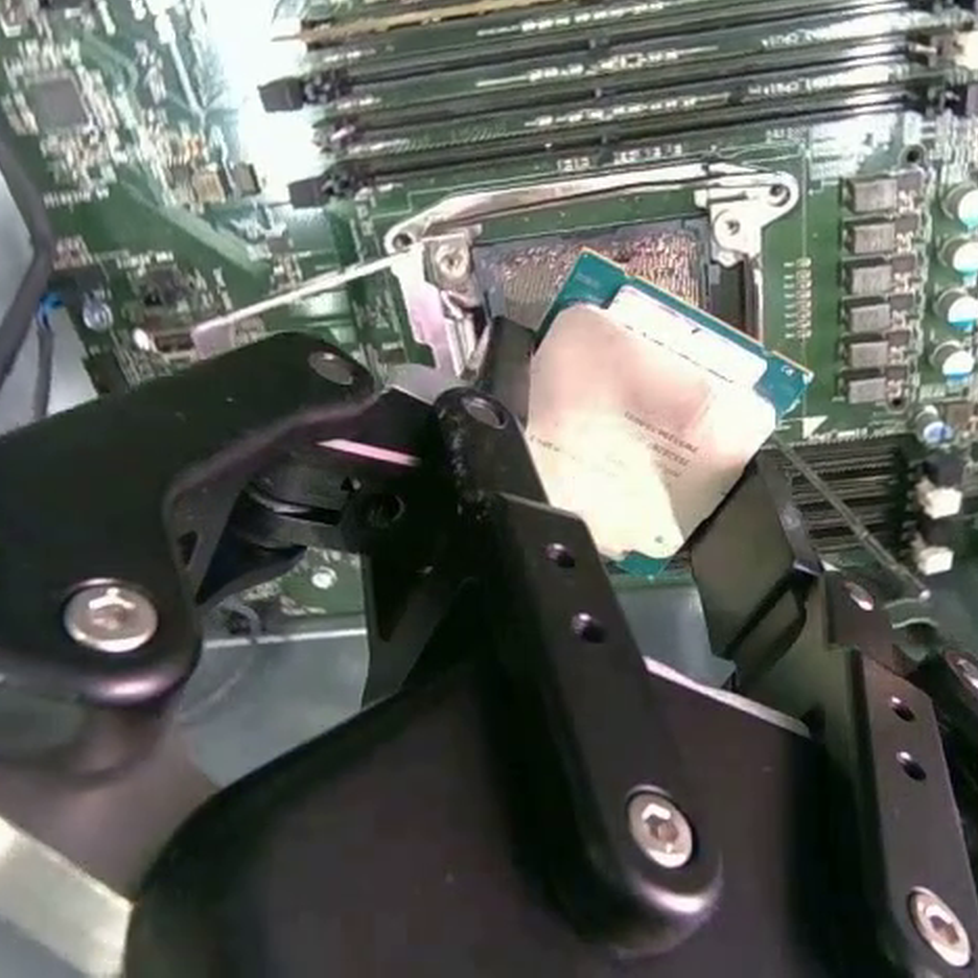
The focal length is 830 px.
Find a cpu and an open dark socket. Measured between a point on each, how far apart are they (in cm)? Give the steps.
Cpu: at (638, 446), depth: about 14.9 cm
Open dark socket: at (669, 255), depth: about 20.8 cm
Offset in the image plane: about 5.1 cm
Depth offset = 20.8 - 14.9 = 5.9 cm
Distance = sqrt(offset in the image plane^2 + depth offset^2) = sqrt(5.1^2 + 5.9^2) = 7.8 cm
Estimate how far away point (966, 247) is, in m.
0.200
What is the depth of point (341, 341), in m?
0.226
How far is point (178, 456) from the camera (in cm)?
8.1
